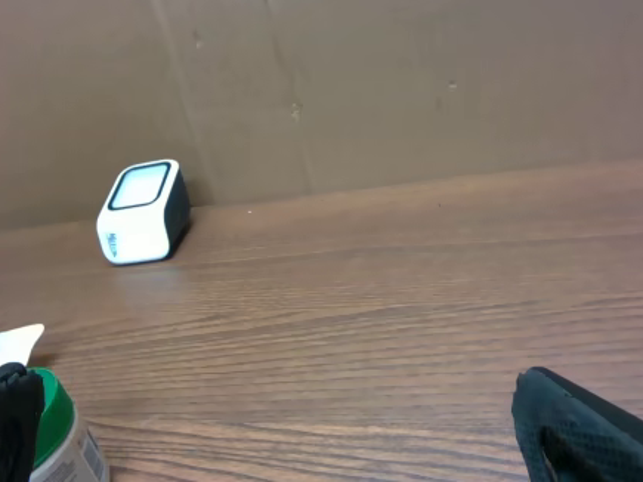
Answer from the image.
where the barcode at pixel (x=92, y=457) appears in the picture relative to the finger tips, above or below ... below
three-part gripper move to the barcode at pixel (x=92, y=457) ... 11.9 centimetres left, then 18.3 centimetres down, then 12.9 centimetres forward
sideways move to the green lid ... 12.8 centimetres left
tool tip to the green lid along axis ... 11.8 centimetres
